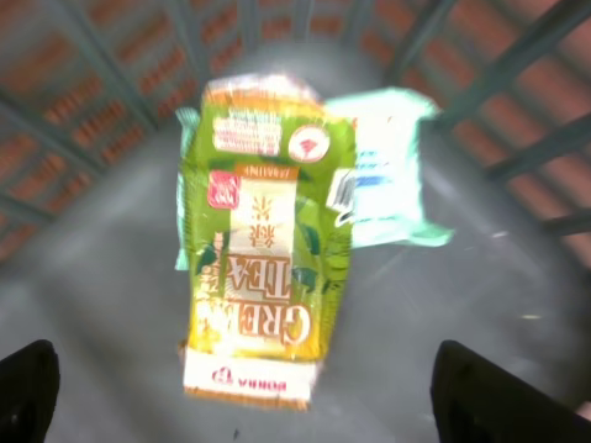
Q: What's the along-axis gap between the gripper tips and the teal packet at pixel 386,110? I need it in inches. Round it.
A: 5 in.
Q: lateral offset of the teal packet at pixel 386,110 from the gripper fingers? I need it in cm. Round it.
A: 7 cm to the right.
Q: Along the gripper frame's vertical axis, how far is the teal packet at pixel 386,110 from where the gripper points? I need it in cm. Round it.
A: 4 cm up.
